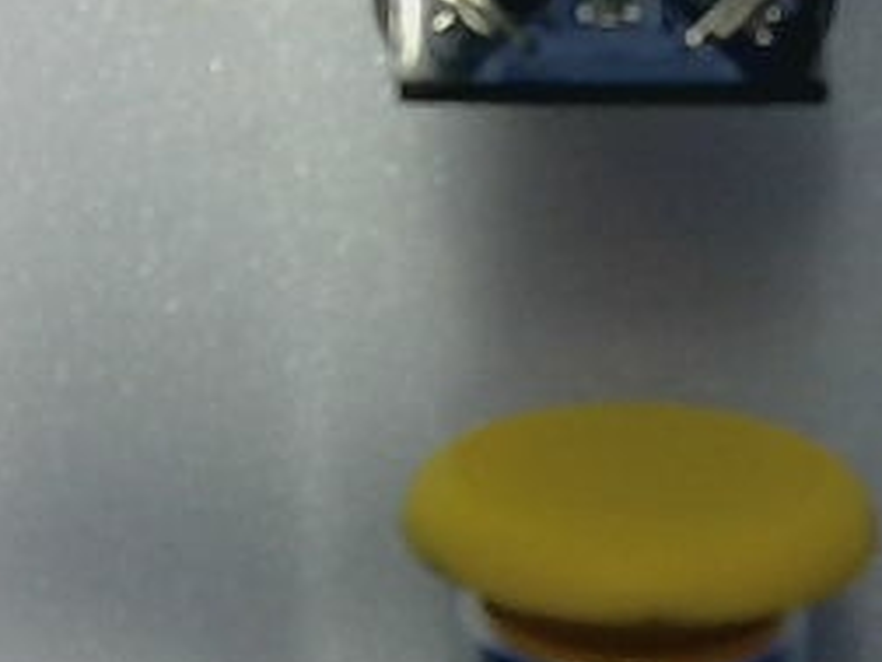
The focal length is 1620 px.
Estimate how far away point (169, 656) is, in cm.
15.5
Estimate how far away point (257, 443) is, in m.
0.153
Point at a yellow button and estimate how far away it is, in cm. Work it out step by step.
Pixel: (628, 516)
Edges: (404, 514), (873, 514)
Size in pixels = 873 - 404 = 469 px
Physical size: about 4.1 cm
Distance = focal length * physical size / size in pixels = 1620 * 4.1 / 469 = 14.2 cm
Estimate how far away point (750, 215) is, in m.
0.153
